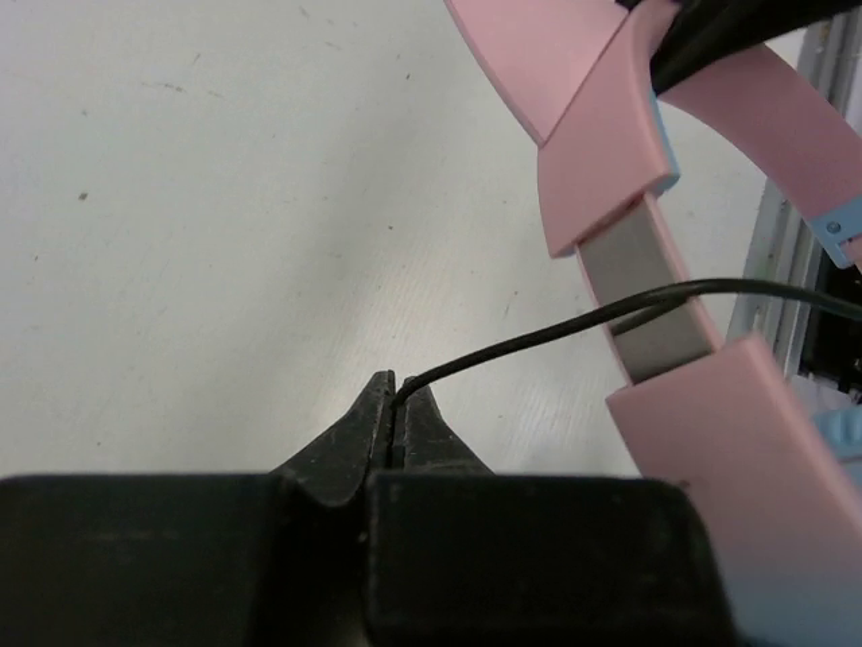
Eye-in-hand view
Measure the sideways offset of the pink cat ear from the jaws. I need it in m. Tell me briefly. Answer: That's 0.031 m to the right.
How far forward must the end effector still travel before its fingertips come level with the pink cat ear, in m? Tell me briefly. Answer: The pink cat ear is 0.042 m ahead.
